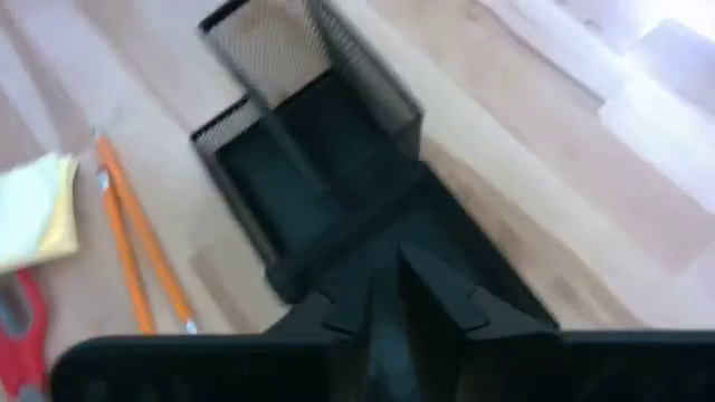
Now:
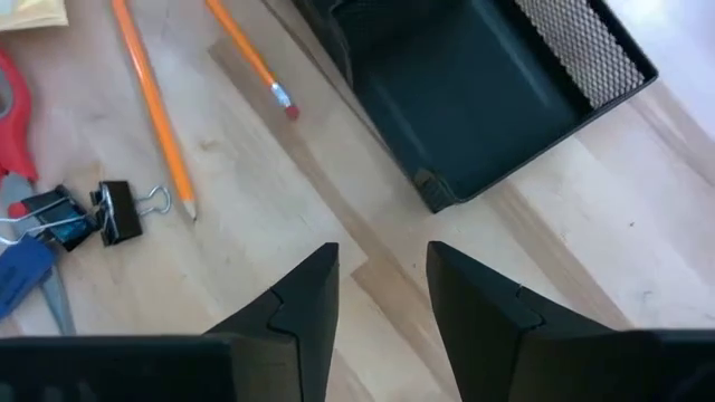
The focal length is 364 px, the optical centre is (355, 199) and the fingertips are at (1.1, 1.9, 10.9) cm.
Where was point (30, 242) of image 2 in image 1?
out of view
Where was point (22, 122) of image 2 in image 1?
[40, 337]
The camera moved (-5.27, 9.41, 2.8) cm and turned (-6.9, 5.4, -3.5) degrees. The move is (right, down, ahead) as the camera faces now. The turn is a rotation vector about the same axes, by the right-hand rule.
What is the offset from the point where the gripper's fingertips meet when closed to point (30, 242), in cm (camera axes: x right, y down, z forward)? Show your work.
Match in image 1: out of view, so can't triangulate
Depth: about 19.0 cm
Right of the camera: about -17.2 cm
Down from the camera: about 2.3 cm
Offset = (right, down, depth) - fingertips = (-17.2, 2.3, 19.0) - (1.1, 1.9, 10.9) = (-18.3, 0.4, 8.1) cm
Between the fingers? no
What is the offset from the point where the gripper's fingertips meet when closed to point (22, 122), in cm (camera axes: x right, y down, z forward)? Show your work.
Match in image 1: (40, 337)
Lens distortion: small
With the camera's turn undone = (40, 337) rotated by (6.9, -5.4, 3.5) degrees = (-19, 278)
Disparity in y = 278 - 122 = 156 px
Pixels from centre = 278 - 199 = 79 px
Depth = (focal length * move down - pixels from centre * move ahead) / disparity = (364 * 9.41 - 79 * 2.8) / 156 = (3425.24 - 221.2) / 156 = 3204.04 / 156 = 20.5 cm
Right of the camera: about -19.0 cm
Down from the camera: about -4.4 cm
Offset = (right, down, depth) - fingertips = (-19.0, -4.4, 20.5) - (1.1, 1.9, 10.9) = (-20.1, -6.3, 9.6) cm
Between the fingers? no
